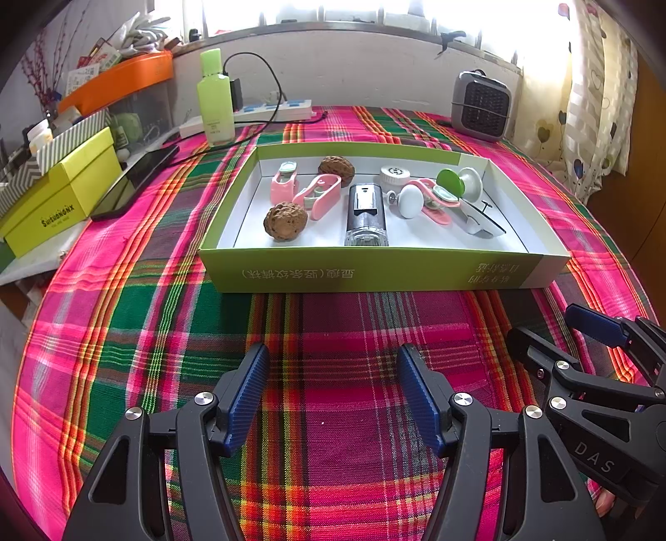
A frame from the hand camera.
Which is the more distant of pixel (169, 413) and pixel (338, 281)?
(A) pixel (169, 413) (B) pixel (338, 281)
B
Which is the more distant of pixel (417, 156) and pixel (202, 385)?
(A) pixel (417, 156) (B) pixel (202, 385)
A
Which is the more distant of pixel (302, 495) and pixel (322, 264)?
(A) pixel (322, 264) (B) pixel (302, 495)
A
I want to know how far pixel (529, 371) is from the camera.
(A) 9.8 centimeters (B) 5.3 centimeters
A
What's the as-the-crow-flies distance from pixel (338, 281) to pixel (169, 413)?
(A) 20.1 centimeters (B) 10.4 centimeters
B
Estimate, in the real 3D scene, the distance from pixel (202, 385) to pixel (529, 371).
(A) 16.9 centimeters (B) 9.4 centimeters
A
